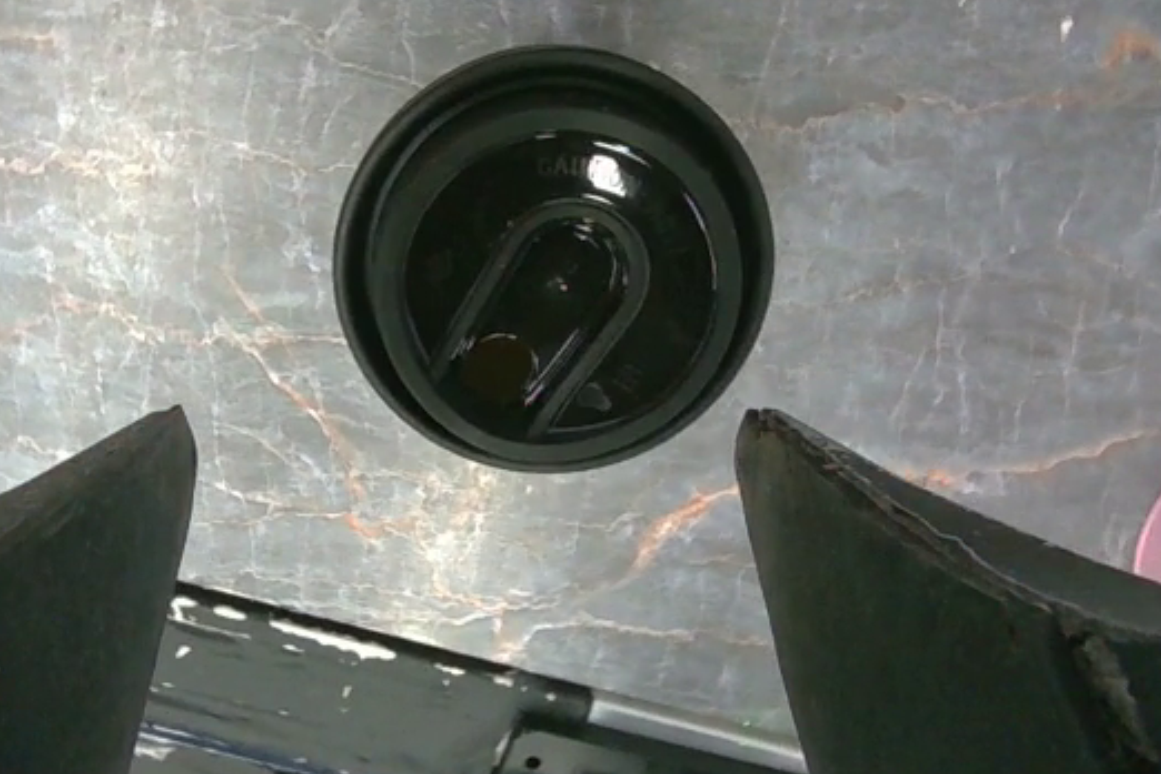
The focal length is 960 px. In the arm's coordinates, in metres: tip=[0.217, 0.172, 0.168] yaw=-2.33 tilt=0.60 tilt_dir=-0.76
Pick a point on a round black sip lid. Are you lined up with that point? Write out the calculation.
Round black sip lid: pixel (552, 239)
Going straight down, the gripper lands at: (466, 349)
Error right in the image ≈ 0.017 m
Error up in the image ≈ 0.020 m
Image right, in the arm's axes = (cos(yaw), sin(yaw)) = (cos(-2.33), sin(-2.33)) = (-0.688, -0.725)
Image up, in the arm's axes = (-sin(yaw), cos(yaw)) = (0.725, -0.688)
Move = error right × image right + error up × image up = 0.017 × (-0.688, -0.725) + 0.020 × (0.725, -0.688) = (0.003, -0.026) m
Goal = tip + move = (0.217, 0.172) + (0.003, -0.026) = (0.220, 0.146) m
Distance to move = √(0.003² + (-0.026)²) = 0.026 m
Lined up (within 0.02 m)? 0.026 ≥ 0.02, so no
